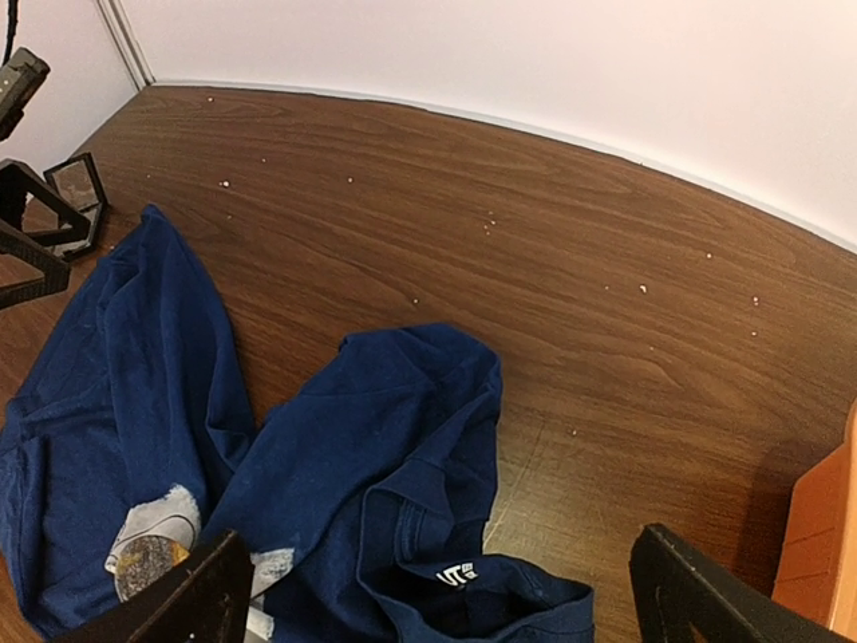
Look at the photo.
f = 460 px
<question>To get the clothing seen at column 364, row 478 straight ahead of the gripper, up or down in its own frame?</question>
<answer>Move the gripper down.</answer>
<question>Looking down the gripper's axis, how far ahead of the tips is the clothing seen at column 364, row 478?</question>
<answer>Looks like 11.1 centimeters.</answer>
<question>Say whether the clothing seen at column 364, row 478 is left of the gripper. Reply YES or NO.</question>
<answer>YES</answer>
